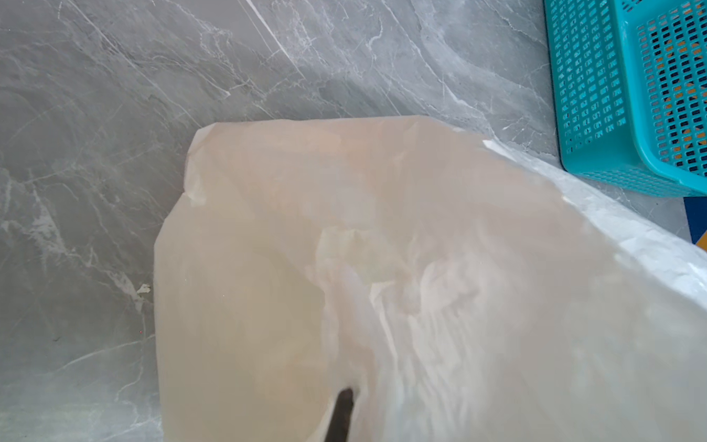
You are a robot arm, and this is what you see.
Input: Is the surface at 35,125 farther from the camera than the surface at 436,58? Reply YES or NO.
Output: NO
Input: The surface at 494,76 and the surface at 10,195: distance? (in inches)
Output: 18.1
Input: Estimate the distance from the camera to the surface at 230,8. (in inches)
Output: 12.0
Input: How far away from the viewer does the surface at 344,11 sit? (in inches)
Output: 13.8
